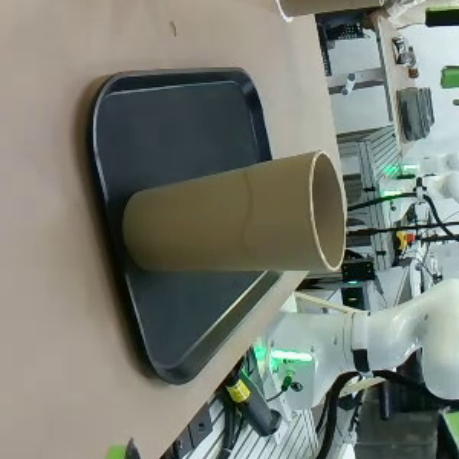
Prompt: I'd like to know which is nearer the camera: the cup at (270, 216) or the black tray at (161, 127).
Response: The cup

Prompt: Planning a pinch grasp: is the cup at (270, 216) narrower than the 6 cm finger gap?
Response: No

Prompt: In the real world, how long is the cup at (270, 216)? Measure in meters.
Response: 0.17 m

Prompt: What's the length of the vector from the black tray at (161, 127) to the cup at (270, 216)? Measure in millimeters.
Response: 174 mm

